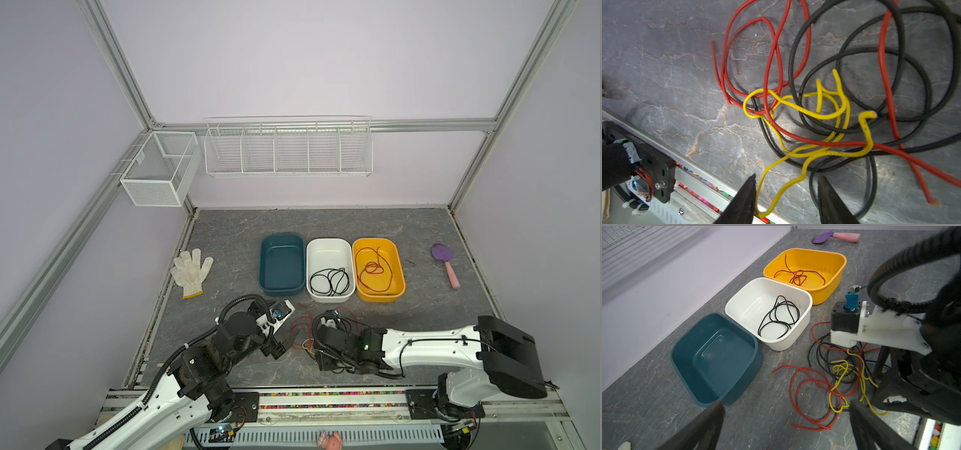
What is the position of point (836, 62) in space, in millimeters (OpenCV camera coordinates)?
(44, -37, 103)

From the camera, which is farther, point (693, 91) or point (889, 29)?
point (693, 91)

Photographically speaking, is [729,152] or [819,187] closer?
[819,187]

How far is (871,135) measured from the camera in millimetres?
102

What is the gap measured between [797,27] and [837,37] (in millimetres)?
35

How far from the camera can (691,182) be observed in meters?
0.20

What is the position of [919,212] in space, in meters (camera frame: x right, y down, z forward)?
(0.106, 0.072, 0.098)

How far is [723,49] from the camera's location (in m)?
0.14

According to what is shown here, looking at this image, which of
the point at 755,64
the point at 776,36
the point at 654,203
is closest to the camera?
the point at 776,36

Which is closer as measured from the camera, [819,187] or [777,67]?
[819,187]

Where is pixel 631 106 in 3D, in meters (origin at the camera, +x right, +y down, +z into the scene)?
(-0.257, -0.008, 0.235)

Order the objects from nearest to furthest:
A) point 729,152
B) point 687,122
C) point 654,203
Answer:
1. point 729,152
2. point 687,122
3. point 654,203

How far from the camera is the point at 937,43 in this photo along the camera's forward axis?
8.0 centimetres

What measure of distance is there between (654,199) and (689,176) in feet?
0.34

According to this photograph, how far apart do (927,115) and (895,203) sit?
7.0cm

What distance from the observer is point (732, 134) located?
6.21 inches

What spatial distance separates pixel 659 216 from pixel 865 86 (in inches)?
14.30

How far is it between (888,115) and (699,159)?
0.721ft

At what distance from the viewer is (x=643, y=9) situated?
0.19m

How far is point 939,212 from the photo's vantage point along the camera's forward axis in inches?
3.68

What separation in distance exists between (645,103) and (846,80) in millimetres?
293

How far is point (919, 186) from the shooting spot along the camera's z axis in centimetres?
9.6

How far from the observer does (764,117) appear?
0.13 meters
